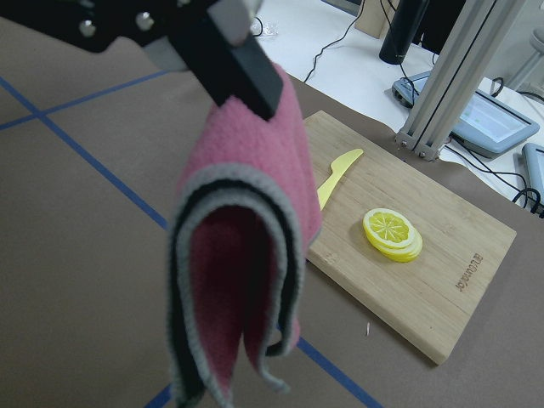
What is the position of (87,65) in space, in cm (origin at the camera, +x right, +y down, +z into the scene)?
(-29.8, -22.0, 63.0)

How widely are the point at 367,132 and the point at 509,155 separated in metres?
0.428

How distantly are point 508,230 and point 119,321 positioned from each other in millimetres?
475

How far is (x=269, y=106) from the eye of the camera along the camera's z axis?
5.36 inches

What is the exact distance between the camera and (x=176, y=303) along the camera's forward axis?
4.84 inches

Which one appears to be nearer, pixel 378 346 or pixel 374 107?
pixel 378 346

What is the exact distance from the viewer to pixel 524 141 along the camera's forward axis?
91.8 centimetres

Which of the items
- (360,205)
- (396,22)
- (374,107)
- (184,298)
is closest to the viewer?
(184,298)

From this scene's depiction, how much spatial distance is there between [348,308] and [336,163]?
209 millimetres

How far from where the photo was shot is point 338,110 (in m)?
0.665

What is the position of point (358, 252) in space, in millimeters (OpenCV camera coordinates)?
(95, 55, 437)

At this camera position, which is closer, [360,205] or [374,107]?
[360,205]

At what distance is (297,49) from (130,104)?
24.01 inches

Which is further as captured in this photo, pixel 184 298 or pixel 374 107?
pixel 374 107

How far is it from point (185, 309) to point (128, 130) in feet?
1.530

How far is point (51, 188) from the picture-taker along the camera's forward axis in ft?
1.454

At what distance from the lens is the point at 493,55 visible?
483 mm

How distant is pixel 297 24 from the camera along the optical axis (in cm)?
117.2

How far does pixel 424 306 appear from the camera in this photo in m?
0.403

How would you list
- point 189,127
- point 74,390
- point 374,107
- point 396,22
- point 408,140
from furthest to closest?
point 396,22
point 374,107
point 408,140
point 189,127
point 74,390

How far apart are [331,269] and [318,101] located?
1.166 feet

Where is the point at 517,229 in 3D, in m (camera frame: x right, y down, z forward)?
(0.333, 0.036, 0.535)

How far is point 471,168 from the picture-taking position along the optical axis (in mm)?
801
